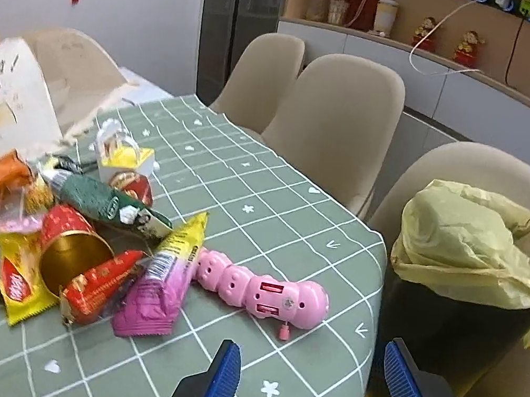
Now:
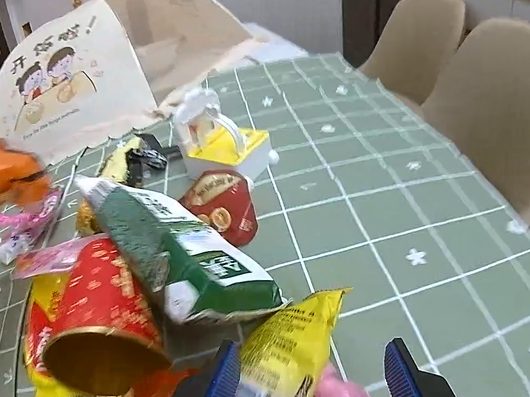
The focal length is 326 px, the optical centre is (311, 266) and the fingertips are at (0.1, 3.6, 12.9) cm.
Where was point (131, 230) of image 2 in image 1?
[87, 194]
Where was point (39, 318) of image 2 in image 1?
[9, 268]
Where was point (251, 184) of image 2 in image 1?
[147, 178]
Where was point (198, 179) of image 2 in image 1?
[113, 177]
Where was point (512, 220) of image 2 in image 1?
[313, 187]
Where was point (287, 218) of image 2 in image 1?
[169, 197]
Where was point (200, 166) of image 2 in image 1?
[111, 170]
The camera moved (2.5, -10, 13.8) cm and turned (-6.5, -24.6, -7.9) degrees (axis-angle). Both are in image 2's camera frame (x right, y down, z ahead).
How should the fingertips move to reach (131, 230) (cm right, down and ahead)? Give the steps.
Match in image 1: (87, 194)
Lens distortion: too large to triangulate
Depth by eye ≈ 16.6 cm
Right of the camera ≈ -10.4 cm
Down from the camera ≈ -2.1 cm
From the fingertips = (right, down, depth) - fingertips = (-10.4, -2.1, 16.6) - (0.1, 3.6, 12.9) = (-10.5, -5.7, 3.7) cm
Between the fingers? no
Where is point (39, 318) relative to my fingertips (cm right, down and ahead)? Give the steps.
Match in image 1: (9, 268)
Lens distortion: too large to triangulate
Depth by eye ≈ 17.6 cm
Right of the camera ≈ -20.2 cm
Down from the camera ≈ 3.9 cm
From the fingertips = (right, down, depth) - fingertips = (-20.2, 3.9, 17.6) - (0.1, 3.6, 12.9) = (-20.3, 0.3, 4.7) cm
Between the fingers? no
